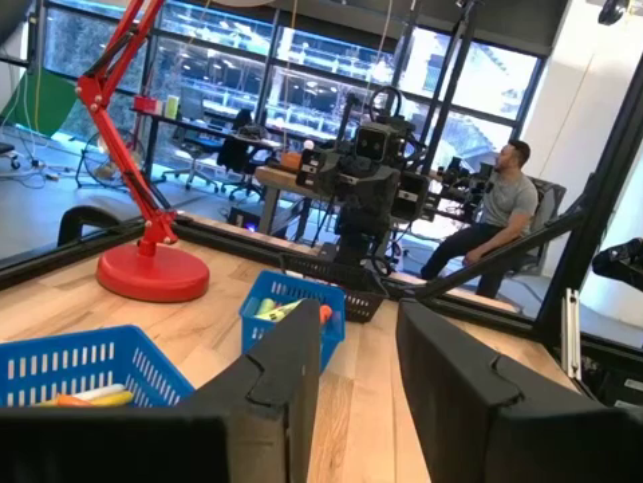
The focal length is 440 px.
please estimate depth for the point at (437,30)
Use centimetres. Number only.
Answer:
370.2
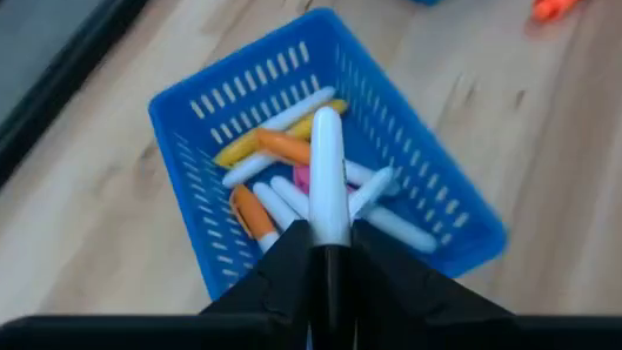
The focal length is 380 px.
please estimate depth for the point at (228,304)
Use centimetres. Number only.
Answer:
6.1
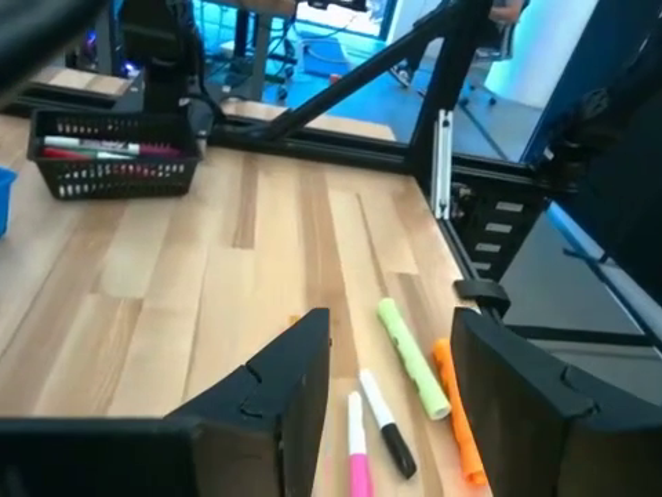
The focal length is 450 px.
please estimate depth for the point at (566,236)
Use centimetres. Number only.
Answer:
251.7
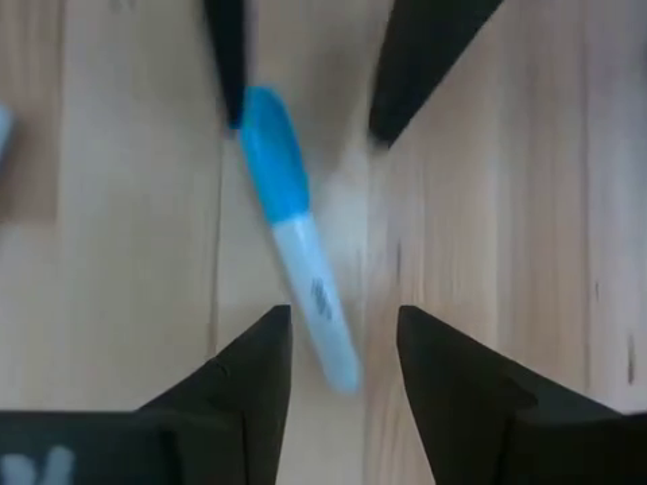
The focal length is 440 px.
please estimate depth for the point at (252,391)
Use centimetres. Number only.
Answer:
6.4
